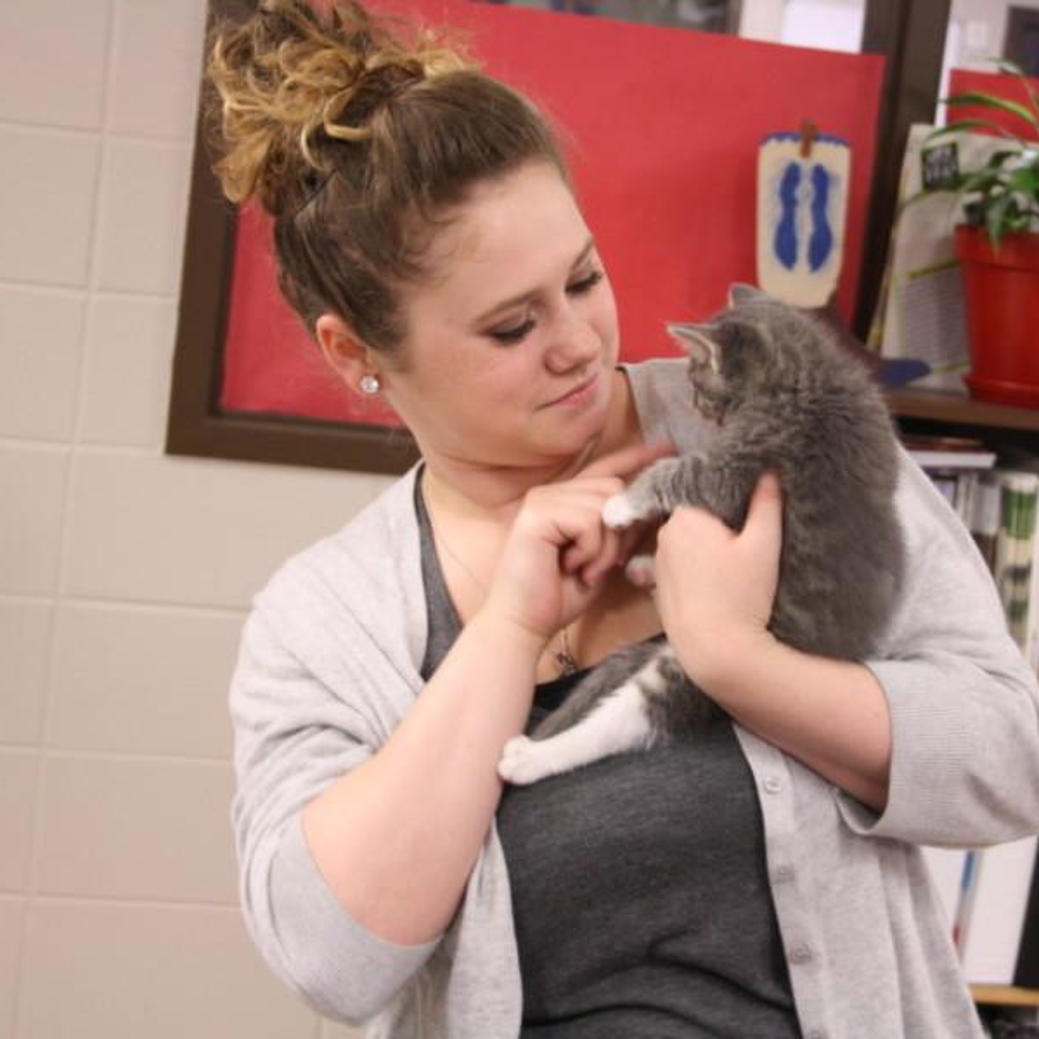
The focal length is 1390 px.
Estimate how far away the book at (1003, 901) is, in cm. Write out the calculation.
Opposite edges: (1006, 843), (981, 985)
Real size ≈ 23.6 cm
Size in pixels = √((1006 - 981)² + (985 - 843)²) = 144 px
Depth = focal length × real size / size in pixels = 1390 × 23.6 / 144 = 227.8 cm
